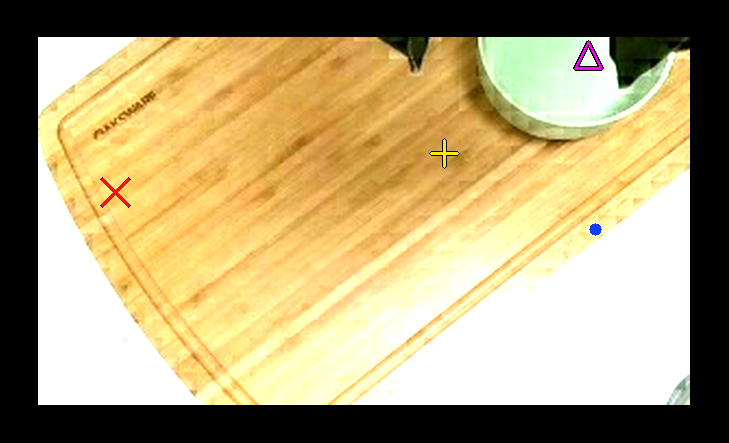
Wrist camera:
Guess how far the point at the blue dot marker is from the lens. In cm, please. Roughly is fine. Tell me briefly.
Maybe 43 cm.
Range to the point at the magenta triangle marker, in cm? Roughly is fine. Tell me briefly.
Close to 43 cm.
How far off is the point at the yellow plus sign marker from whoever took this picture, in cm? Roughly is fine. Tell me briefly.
Roughly 44 cm from the viewpoint.
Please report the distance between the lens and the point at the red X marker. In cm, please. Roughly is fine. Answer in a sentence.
That's 45 cm.
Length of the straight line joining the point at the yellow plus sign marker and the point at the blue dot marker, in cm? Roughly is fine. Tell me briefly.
roughly 11 cm
